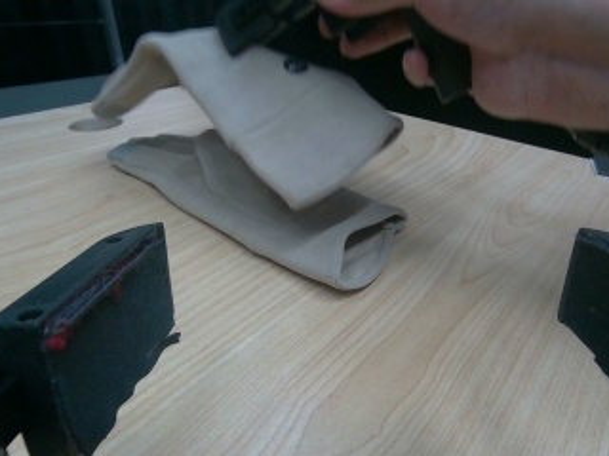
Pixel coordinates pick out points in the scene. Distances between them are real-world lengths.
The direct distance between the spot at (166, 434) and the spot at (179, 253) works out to 110 mm.
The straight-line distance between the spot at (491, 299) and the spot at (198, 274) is 149 mm.
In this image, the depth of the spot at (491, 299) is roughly 199 mm.
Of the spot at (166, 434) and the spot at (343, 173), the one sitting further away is the spot at (343, 173).
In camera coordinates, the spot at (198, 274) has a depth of 217 mm.
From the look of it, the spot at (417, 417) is 145 mm from the camera.
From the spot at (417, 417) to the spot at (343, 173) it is 126 mm.
